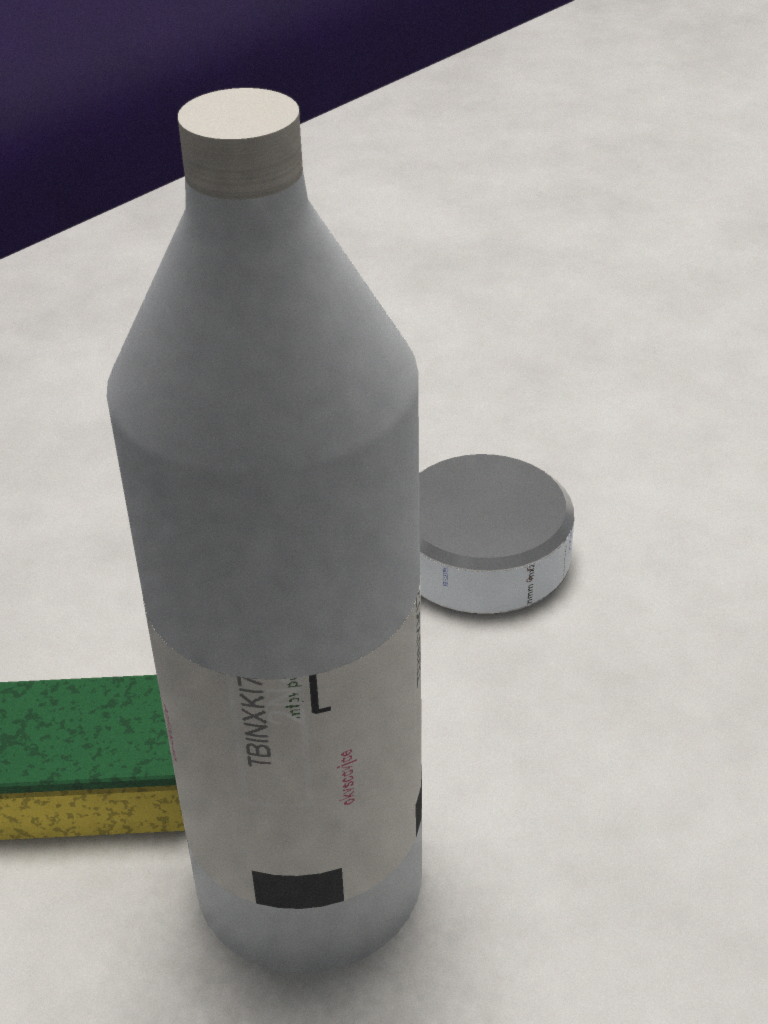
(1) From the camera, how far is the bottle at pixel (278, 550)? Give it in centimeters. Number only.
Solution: 38.1
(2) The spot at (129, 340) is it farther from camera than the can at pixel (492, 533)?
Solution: no
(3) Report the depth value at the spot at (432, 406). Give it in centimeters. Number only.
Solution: 78.3
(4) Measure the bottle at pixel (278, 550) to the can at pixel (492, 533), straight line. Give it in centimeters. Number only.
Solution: 27.5
